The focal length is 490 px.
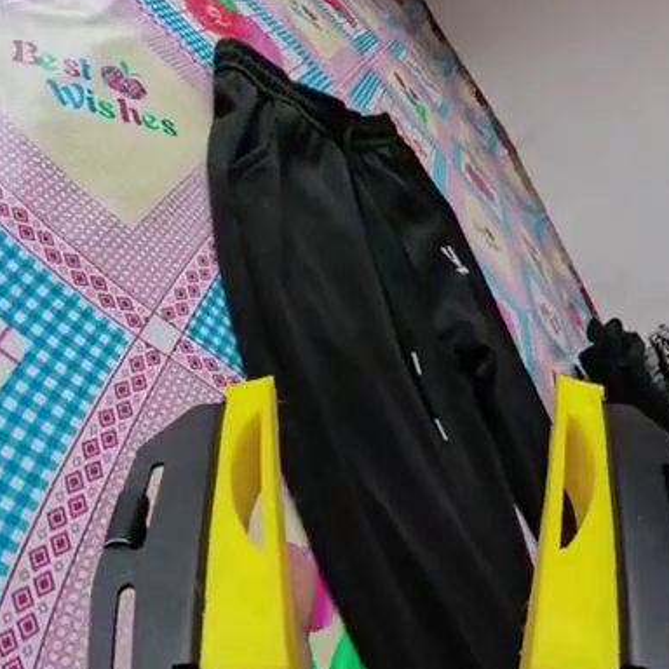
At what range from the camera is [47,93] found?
249 millimetres

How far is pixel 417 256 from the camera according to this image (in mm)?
521

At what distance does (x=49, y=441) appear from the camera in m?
0.18

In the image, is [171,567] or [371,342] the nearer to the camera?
[171,567]

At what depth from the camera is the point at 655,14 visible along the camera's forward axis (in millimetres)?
1176

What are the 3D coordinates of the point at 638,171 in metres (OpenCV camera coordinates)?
(0.915, -0.532, 1.292)

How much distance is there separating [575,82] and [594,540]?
172.3cm

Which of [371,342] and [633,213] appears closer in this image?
[371,342]

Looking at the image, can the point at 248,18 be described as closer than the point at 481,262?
Yes

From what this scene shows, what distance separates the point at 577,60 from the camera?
4.440ft

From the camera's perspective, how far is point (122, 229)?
25.7 cm

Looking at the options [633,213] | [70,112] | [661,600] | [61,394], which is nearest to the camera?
[661,600]

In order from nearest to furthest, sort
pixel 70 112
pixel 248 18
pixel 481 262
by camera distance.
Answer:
pixel 70 112 < pixel 248 18 < pixel 481 262

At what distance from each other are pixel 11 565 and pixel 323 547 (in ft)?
0.53

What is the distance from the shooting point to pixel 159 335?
24.7 cm

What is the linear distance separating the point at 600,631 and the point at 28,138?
0.30m

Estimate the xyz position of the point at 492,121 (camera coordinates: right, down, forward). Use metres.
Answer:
(0.514, -0.745, 1.553)

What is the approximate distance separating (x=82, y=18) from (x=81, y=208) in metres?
0.18

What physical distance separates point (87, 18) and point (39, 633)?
375mm

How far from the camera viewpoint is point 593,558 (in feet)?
0.22

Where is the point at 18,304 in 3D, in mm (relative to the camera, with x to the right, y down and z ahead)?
(-138, -16, 194)

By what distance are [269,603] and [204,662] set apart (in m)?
0.01

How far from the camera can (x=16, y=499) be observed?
0.16 meters
